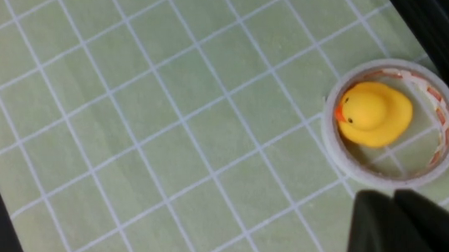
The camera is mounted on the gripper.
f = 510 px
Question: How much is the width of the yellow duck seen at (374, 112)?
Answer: 5.0 cm

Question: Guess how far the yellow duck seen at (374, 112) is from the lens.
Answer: 34.3 cm

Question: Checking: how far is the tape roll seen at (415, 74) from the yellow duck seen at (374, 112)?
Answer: 5.5 cm

